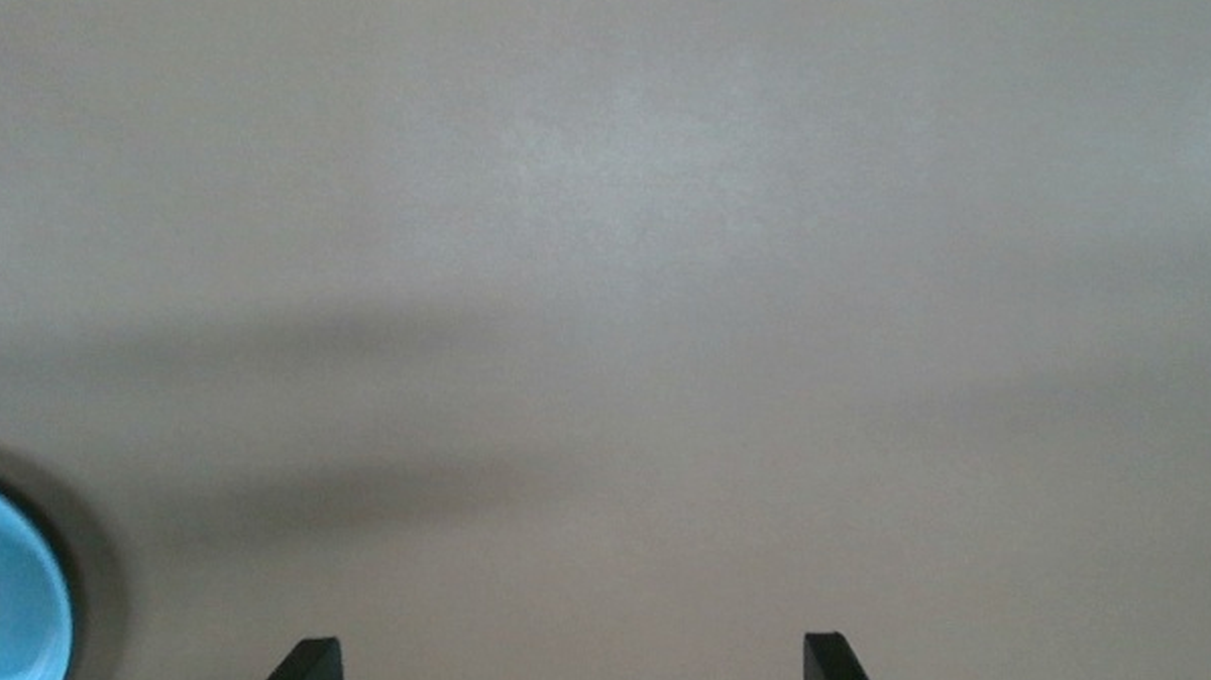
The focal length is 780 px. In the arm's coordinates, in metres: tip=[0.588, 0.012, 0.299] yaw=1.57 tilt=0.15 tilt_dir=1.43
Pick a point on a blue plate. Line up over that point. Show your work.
Blue plate: at (25, 618)
Where the gripper would land: (530, 394)
Gap right in the image: about -0.279 m
Gap up in the image: about -0.114 m
Image right, in the arm's axes = (cos(yaw), sin(yaw)) = (cos(1.57), sin(1.57)) = (0.001, 1.000)
Image up, in the arm's axes = (-sin(yaw), cos(yaw)) = (-1.000, 0.001)
Move = gap right * image right + gap up * image up = -0.279 * (0.001, 1.000) + (-0.114) * (-1.000, 0.001) = (0.114, -0.279) m
New position = tip + move = (0.588, 0.012) + (0.114, -0.279) = (0.702, -0.267) m
Distance to move = sqrt(0.114^2 + (-0.279)^2) = 0.301 m
Lined up already (within 0.02 m)? 0.301 >= 0.02, so no
